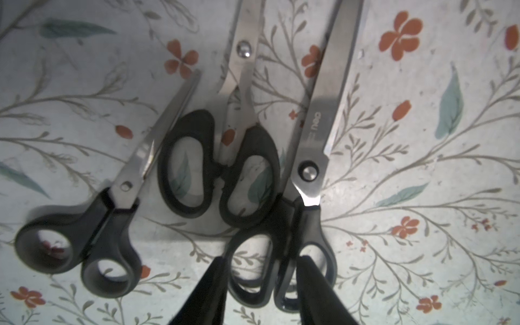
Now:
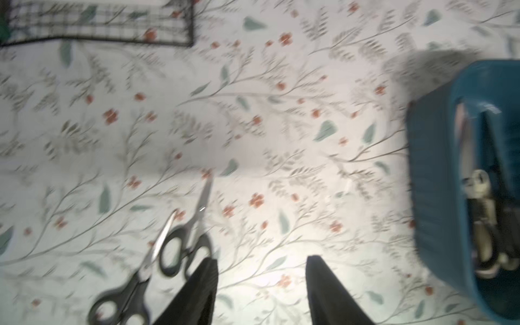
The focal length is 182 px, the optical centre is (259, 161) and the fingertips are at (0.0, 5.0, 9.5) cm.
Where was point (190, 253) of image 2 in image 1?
[226, 168]
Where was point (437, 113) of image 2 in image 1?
out of view
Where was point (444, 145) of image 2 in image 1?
out of view
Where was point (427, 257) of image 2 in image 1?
out of view
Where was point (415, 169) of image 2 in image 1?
out of view
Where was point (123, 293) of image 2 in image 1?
[83, 222]
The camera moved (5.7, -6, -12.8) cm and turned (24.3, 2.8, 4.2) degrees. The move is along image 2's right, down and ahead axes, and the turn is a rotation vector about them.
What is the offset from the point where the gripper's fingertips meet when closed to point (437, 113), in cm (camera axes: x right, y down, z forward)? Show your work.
In image 1: out of view, so can't triangulate
Estimated depth ≈ 19.1 cm
Right of the camera ≈ 18.7 cm
Down from the camera ≈ -4.7 cm
From the fingertips = (right, down, depth) − fingertips = (18.7, -4.7, 19.1) − (0.0, 5.0, 9.5) = (18.7, -9.7, 9.6) cm
Would the fingertips close on that exact spot? no
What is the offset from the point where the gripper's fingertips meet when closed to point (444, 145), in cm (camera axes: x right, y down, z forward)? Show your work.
In image 1: out of view, so can't triangulate
Estimated depth ≈ 18.4 cm
Right of the camera = (x − centre x) × depth ÷ focal length = (444 − 259) × 18.4 ÷ 182 = 18.7 cm
Down from the camera = (y − centre y) × depth ÷ focal length = (145 − 161) × 18.4 ÷ 182 = -1.6 cm
From the fingertips = (right, down, depth) − fingertips = (18.7, -1.6, 18.4) − (0.0, 5.0, 9.5) = (18.7, -6.6, 8.9) cm
Would the fingertips close on that exact spot? no
